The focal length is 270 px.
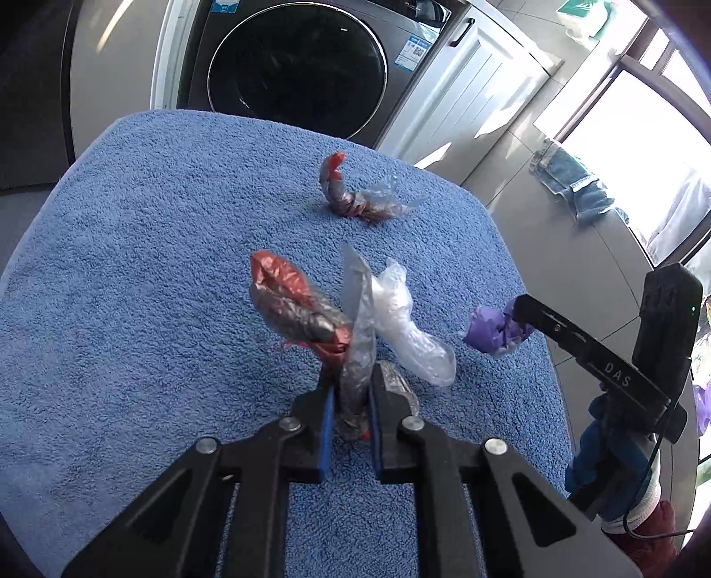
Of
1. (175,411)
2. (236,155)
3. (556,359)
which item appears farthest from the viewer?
(556,359)

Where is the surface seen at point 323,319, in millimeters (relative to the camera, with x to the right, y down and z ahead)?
(-11, 8, 105)

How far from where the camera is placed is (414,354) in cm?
17.0

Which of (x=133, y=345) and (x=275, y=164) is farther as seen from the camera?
(x=275, y=164)

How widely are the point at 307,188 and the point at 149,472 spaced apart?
0.852 ft

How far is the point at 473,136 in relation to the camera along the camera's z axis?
775 millimetres

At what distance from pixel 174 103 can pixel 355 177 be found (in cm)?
72.0

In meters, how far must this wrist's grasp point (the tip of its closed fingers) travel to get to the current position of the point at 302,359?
0.043

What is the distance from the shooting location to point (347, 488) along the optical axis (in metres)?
0.129

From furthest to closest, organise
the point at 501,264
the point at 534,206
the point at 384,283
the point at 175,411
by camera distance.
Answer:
the point at 534,206 → the point at 501,264 → the point at 384,283 → the point at 175,411

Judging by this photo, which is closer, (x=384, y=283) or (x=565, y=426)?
(x=384, y=283)

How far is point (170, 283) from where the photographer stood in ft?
0.478

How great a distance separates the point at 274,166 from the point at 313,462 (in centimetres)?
26.3

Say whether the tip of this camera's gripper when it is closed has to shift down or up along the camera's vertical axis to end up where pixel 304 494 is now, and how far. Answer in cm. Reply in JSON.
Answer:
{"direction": "down", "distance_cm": 7.0}

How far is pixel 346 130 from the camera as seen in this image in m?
0.686

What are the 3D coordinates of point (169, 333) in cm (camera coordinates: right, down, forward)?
(-10.6, 2.0, 13.2)

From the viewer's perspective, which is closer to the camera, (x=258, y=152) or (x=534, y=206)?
(x=258, y=152)

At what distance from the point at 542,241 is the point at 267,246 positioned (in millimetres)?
799

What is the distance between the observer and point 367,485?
0.134 meters

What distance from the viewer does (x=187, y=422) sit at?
4.48 inches

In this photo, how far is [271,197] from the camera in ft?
0.724

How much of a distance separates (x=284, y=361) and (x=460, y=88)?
35.88 inches

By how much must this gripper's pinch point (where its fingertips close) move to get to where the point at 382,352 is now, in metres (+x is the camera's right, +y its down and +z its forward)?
(0.022, 0.002, 0.056)

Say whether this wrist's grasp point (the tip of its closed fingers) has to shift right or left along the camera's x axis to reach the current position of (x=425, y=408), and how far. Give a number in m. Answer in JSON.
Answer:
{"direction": "right", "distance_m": 0.053}

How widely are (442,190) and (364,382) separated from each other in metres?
0.358

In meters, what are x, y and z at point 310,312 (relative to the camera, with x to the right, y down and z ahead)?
(-0.016, 0.005, 0.107)

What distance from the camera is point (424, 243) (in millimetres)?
278
